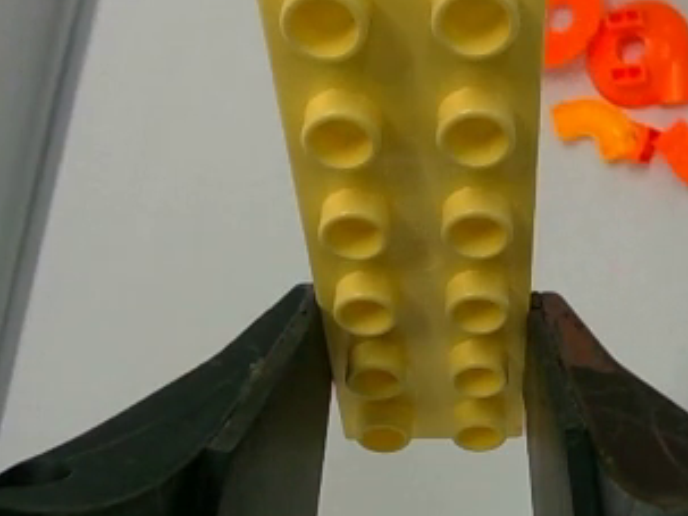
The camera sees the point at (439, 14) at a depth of 9.3 centimeters.
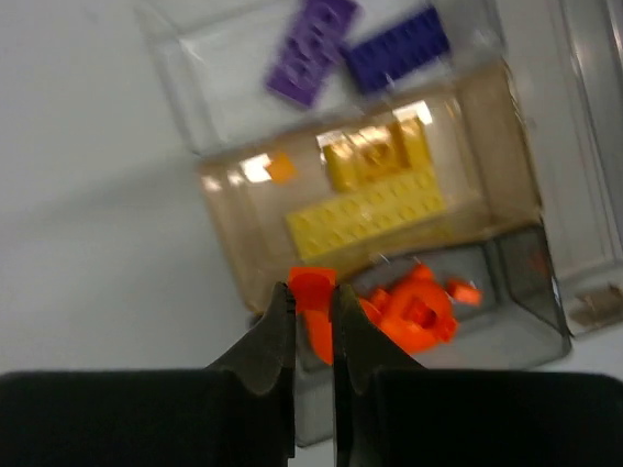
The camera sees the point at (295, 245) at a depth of 27.6 centimeters.
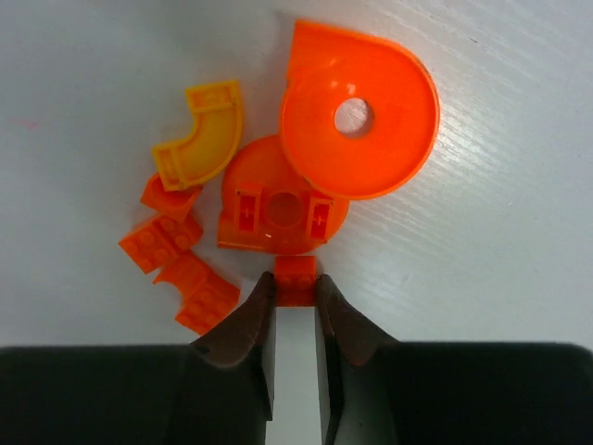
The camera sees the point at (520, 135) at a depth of 12.8 centimeters.
